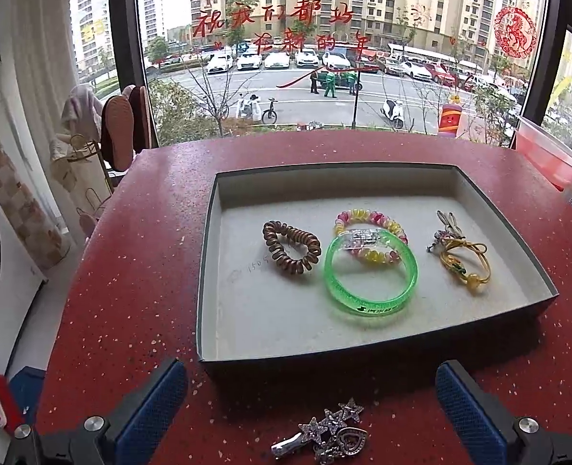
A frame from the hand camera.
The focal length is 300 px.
1. Can the camera see the speckled red stone bench right now?
Yes
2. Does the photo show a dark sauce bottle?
No
